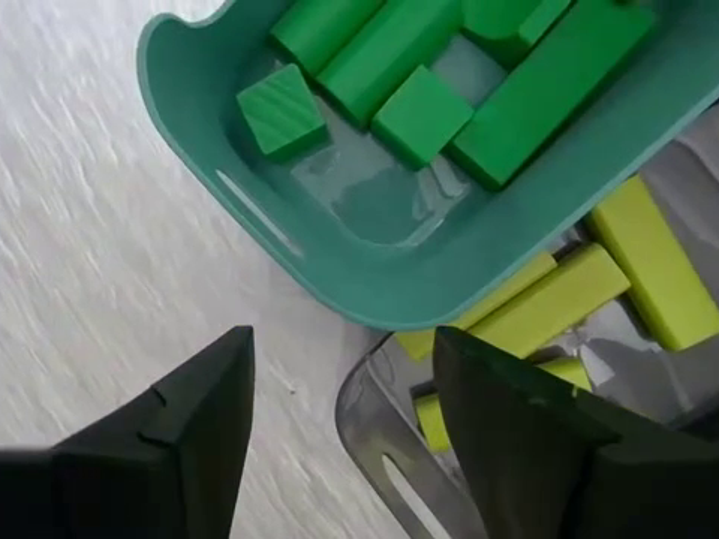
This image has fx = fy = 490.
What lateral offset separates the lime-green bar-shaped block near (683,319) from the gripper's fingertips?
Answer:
0.159 m right, approximately.
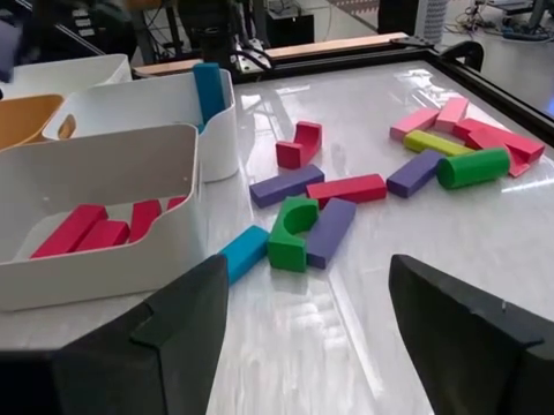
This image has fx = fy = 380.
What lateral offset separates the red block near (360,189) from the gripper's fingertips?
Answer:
0.073 m right, approximately.
